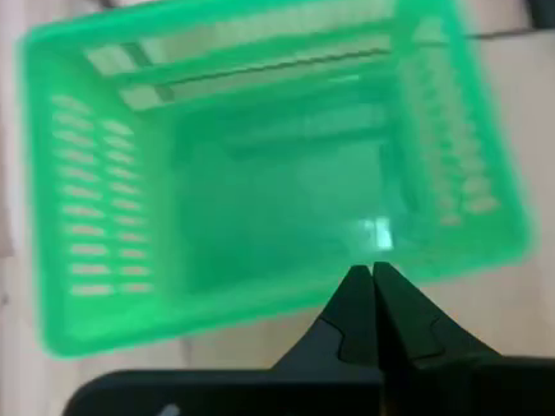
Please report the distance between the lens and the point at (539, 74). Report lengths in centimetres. Around 18.1 cm.
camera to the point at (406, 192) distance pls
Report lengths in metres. It's 0.185 m away.
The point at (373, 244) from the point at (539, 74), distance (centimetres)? Just about 11.2 cm.
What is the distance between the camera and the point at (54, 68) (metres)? Maybe 0.159 m.
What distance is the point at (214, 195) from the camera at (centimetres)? Depth: 20.1 cm.
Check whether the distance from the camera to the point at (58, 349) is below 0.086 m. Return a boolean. false
